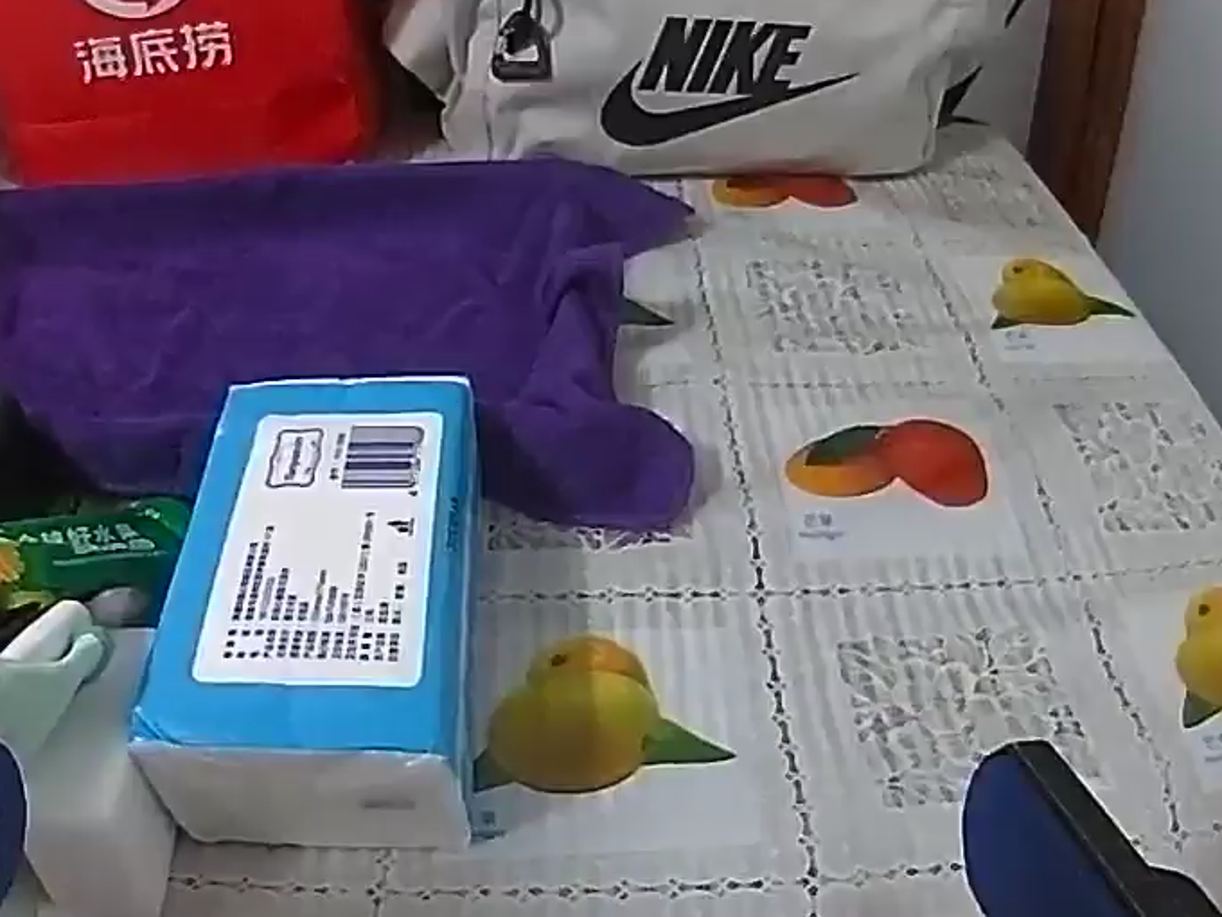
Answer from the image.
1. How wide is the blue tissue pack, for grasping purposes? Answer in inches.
3.6 in
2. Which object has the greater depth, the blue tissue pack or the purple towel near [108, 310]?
the purple towel
